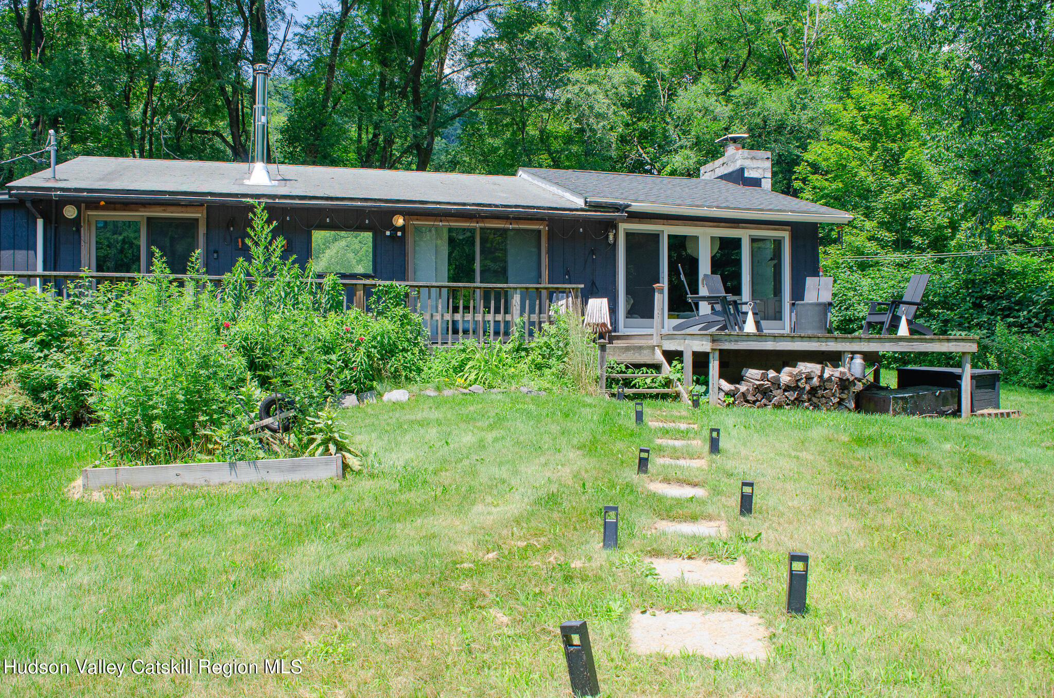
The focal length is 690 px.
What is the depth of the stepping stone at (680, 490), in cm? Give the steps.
Endpoints: (647, 487), (707, 493)
True size ~ 38.2 cm
Size in pixels = sqrt((707 - 647)**2 + (493 - 487)**2) = 60 px
Distance from the camera = focal length * true size / size in pixels = 690 * 38.2 / 60 = 439.3 cm
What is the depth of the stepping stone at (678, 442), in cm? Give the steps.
Endpoints: (655, 442), (701, 443)
True size ~ 38.4 cm
Size in pixels = sqrt((701 - 655)**2 + (443 - 442)**2) = 46 px
Distance from the camera = focal length * true size / size in pixels = 690 * 38.4 / 46 = 576.0 cm
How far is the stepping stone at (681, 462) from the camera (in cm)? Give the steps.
Endpoints: (656, 461), (707, 463)
True size ~ 38.1 cm
Size in pixels = sqrt((707 - 656)**2 + (463 - 461)**2) = 51 px
Distance from the camera = focal length * true size / size in pixels = 690 * 38.1 / 51 = 515.5 cm
